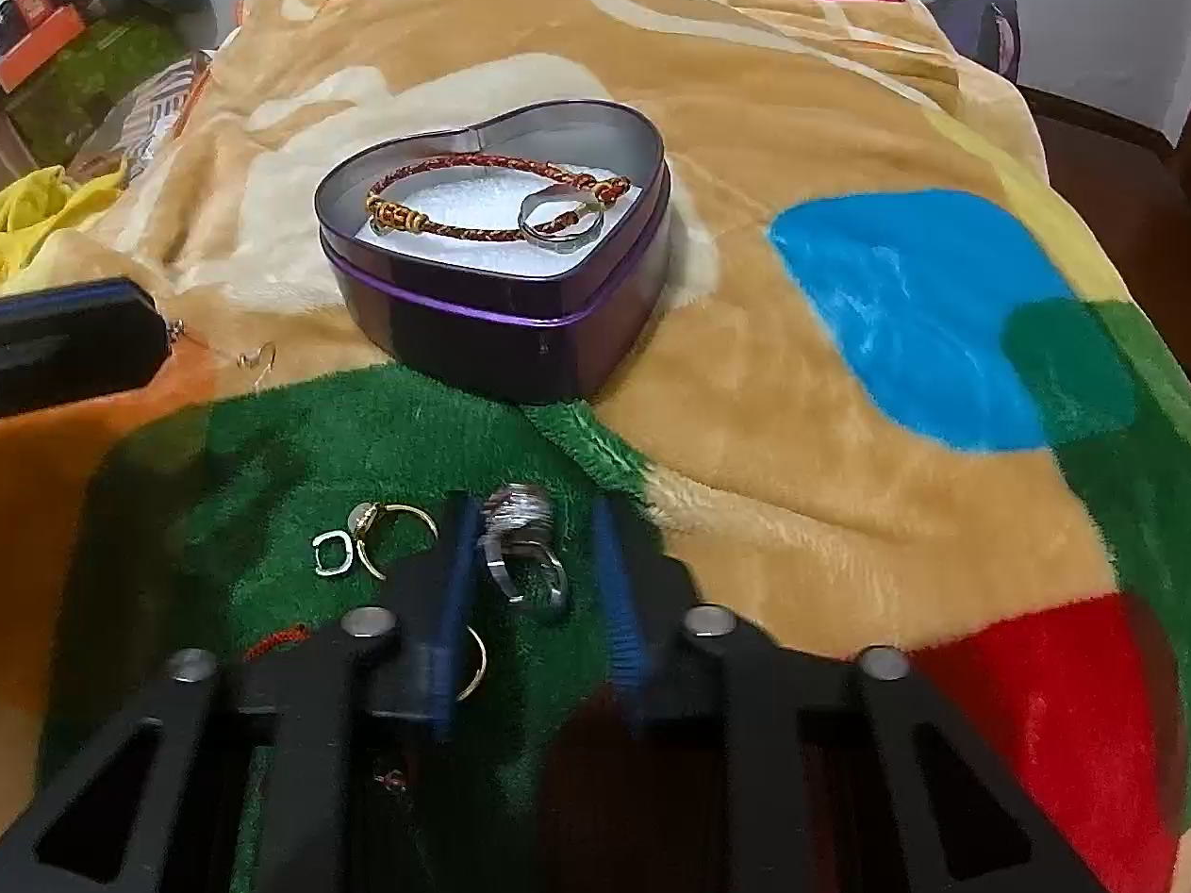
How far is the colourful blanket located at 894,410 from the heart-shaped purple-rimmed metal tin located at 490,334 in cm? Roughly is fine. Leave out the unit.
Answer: 9
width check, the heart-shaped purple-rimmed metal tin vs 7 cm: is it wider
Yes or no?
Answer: Yes
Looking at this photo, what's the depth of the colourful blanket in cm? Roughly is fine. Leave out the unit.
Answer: 11
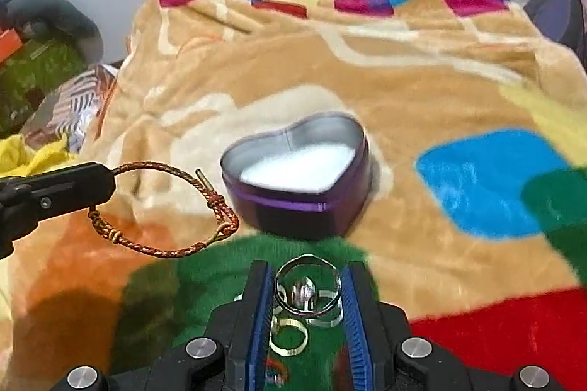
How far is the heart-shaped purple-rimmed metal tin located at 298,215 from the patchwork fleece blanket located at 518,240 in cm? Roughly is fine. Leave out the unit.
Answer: 12
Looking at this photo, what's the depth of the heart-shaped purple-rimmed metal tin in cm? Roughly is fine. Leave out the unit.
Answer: 22
